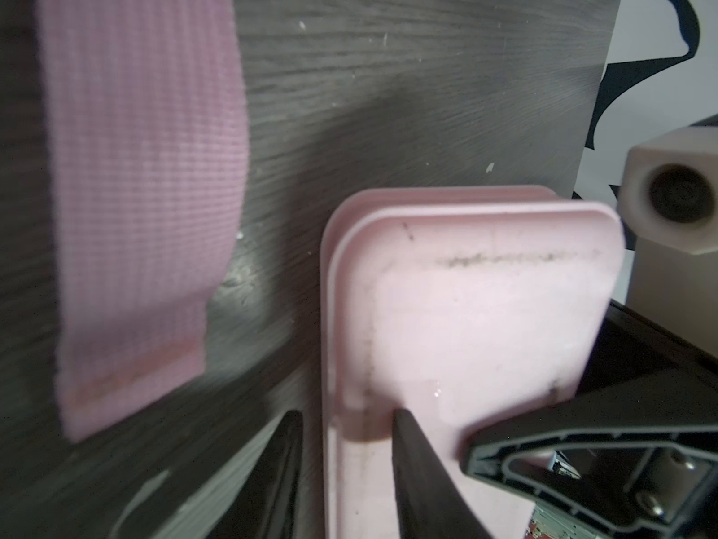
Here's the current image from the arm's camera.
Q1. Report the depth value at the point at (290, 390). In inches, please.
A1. 4.1 inches.

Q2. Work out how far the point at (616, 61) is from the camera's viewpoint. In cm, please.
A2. Somewhere near 44.9 centimetres.

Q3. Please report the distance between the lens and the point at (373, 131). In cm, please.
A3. Somewhere near 9.9 centimetres.

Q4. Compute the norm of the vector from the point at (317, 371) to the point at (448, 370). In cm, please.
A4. Looks like 4.7 centimetres.

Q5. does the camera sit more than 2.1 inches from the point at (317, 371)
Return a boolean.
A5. true

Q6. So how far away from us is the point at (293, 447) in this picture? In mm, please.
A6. Around 81 millimetres.

